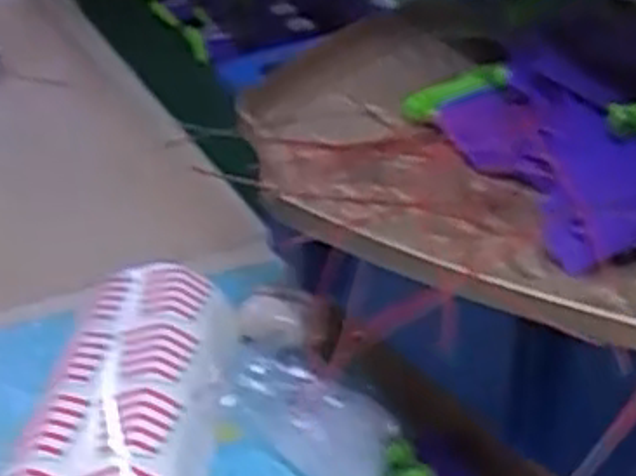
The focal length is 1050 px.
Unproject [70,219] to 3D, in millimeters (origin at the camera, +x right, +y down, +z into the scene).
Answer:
(-227, -16, 971)

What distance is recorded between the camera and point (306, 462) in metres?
0.53

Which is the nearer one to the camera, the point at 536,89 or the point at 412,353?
the point at 412,353

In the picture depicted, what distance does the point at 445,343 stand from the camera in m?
0.38

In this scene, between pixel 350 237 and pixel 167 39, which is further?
pixel 167 39

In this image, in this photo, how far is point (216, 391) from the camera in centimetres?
54.9

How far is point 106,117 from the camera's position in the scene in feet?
2.80

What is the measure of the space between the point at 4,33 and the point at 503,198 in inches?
23.00

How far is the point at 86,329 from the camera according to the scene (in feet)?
1.98

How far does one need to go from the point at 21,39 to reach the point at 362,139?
50.0 centimetres

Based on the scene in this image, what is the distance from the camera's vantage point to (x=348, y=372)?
1.804 ft

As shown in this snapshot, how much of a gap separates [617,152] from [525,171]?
37 millimetres

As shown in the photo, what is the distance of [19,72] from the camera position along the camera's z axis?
34.85 inches

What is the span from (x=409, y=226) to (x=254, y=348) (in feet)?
0.69

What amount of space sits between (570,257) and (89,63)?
0.52m

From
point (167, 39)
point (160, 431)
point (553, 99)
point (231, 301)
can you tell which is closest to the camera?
point (553, 99)

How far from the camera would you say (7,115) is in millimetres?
926

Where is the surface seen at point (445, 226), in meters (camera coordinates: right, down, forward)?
(0.049, -0.004, 0.406)

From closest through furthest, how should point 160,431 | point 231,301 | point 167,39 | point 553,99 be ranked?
point 553,99 → point 160,431 → point 231,301 → point 167,39

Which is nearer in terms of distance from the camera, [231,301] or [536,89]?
[536,89]

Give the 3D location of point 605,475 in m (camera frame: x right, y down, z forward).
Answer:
(0.111, 0.091, 0.398)

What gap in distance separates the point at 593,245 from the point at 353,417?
0.19 meters

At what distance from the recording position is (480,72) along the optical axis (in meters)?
0.51
